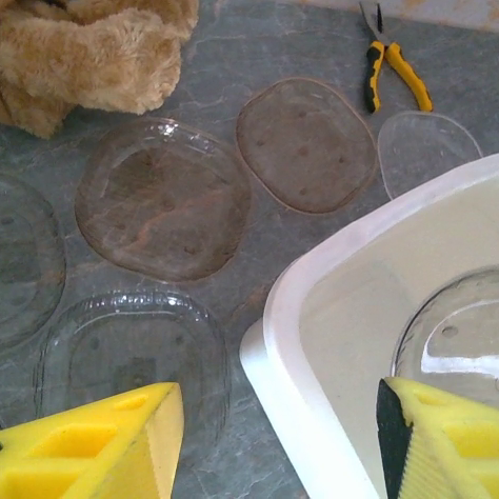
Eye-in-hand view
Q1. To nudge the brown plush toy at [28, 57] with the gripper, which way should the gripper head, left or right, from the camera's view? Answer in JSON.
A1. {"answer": "left"}

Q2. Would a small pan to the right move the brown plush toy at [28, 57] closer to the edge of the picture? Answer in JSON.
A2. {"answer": "yes"}

